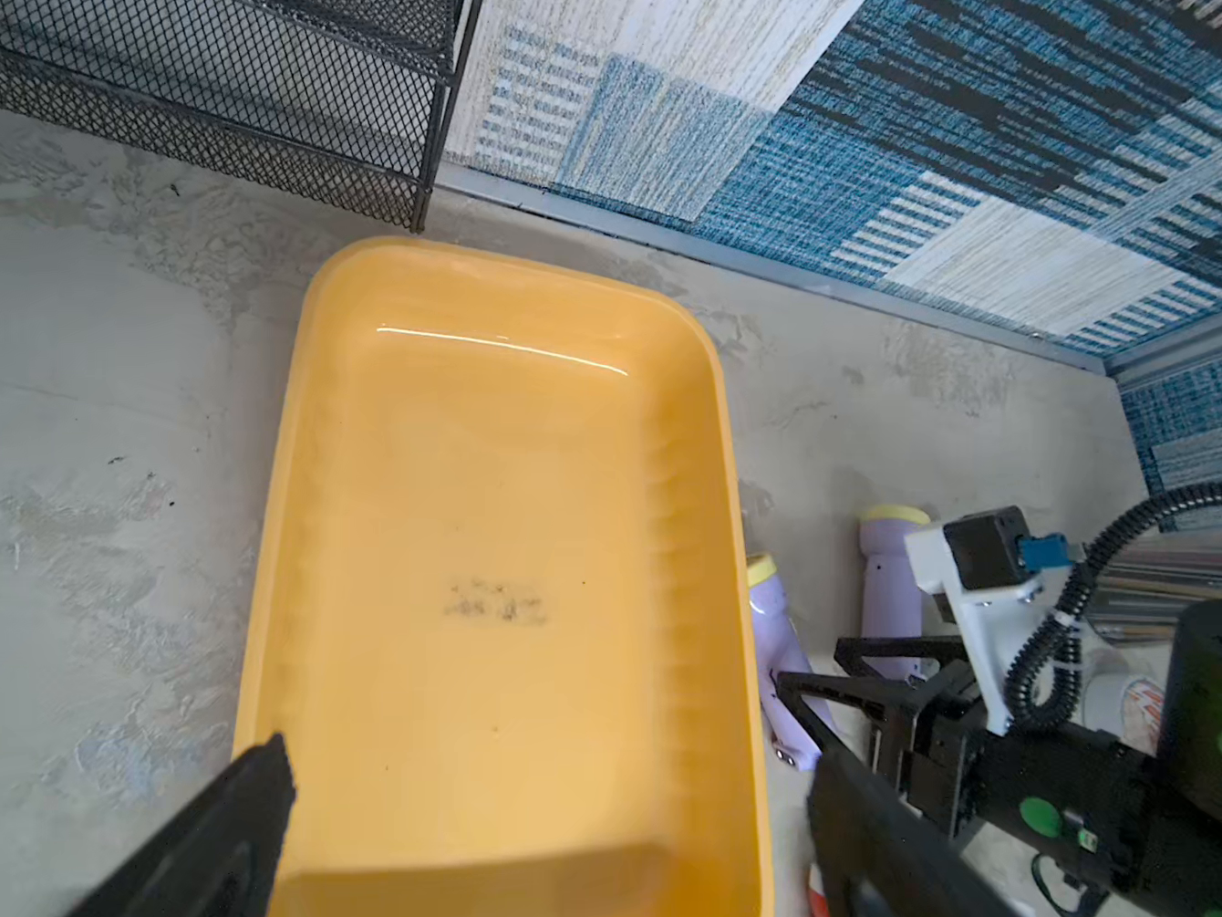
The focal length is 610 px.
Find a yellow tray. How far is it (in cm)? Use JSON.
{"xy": [502, 655], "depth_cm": 34.8}
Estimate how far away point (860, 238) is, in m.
0.530
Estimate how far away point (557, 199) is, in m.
0.480
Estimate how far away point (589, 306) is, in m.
0.378
